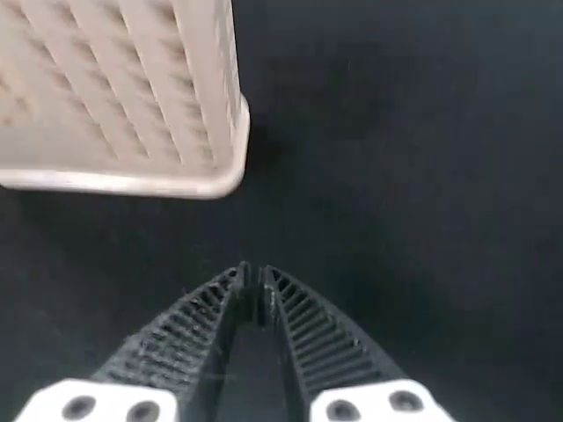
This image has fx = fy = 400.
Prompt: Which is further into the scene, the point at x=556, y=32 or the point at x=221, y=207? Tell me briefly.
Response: The point at x=556, y=32 is farther.

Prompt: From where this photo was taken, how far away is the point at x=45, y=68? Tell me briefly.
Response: Its depth is about 15 centimetres.

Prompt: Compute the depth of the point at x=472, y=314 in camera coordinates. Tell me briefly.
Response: Somewhere near 18 centimetres.

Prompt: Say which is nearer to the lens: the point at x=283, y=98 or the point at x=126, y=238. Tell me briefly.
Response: The point at x=126, y=238 is the nearer one.

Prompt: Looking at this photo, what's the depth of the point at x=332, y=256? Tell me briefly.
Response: Looks like 20 centimetres.

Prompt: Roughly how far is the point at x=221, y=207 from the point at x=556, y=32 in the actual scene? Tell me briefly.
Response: Roughly 23 centimetres in a straight line.

